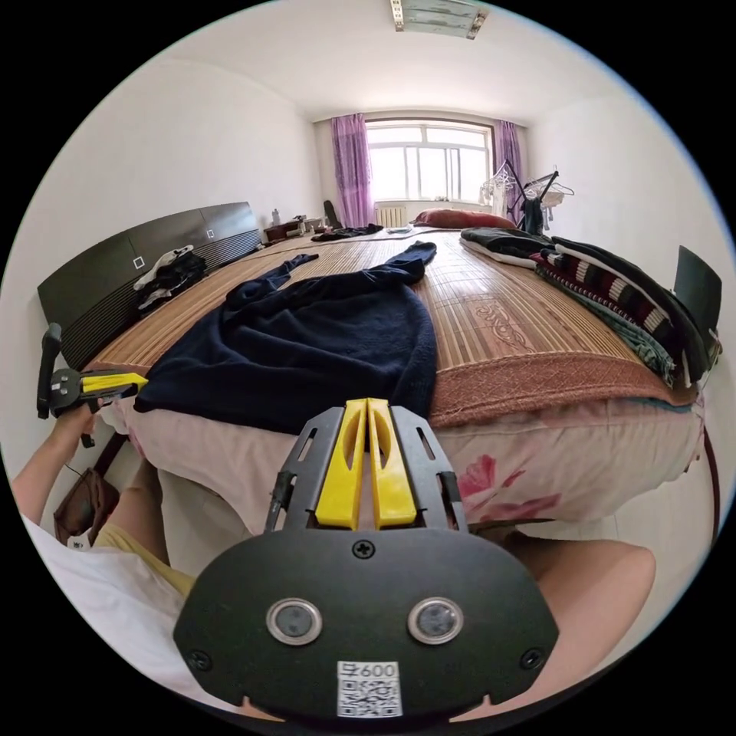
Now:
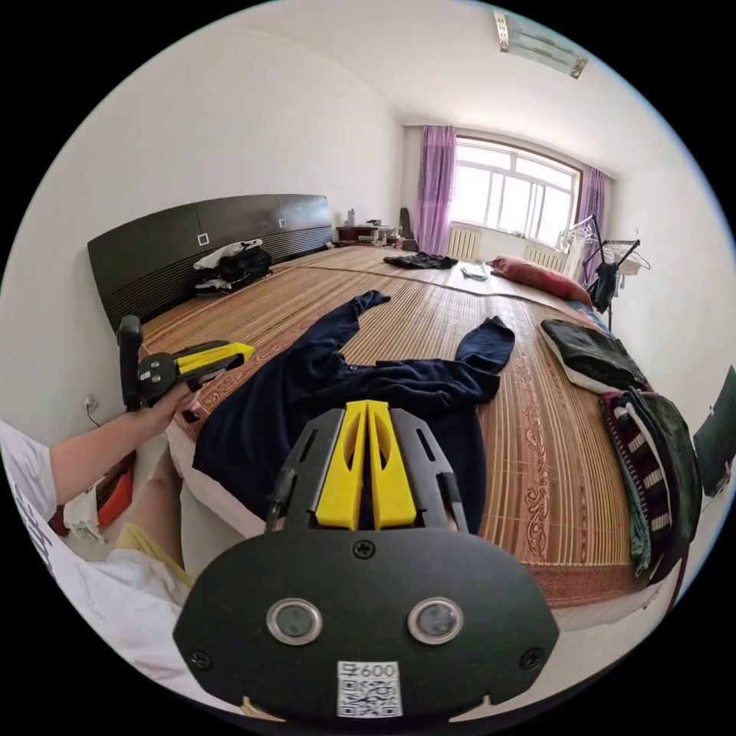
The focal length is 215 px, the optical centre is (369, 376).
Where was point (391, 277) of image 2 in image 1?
[318, 246]
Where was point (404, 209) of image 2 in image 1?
[327, 202]
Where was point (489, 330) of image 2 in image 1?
[413, 250]
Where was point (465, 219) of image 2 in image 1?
[388, 197]
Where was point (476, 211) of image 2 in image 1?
[397, 187]
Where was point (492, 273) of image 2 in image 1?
[416, 225]
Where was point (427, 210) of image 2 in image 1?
[349, 197]
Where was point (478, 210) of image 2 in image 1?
[398, 186]
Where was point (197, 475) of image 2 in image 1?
[147, 427]
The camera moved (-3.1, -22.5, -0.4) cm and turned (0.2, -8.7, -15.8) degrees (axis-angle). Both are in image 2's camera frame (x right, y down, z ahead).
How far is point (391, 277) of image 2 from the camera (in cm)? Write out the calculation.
Match in image 1: (318, 246)
Lens distortion: too large to triangulate
Depth ≈ 112.7 cm
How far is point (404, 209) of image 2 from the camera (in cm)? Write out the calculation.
Match in image 1: (327, 202)
Lens distortion: too large to triangulate
Depth ≈ 358.8 cm
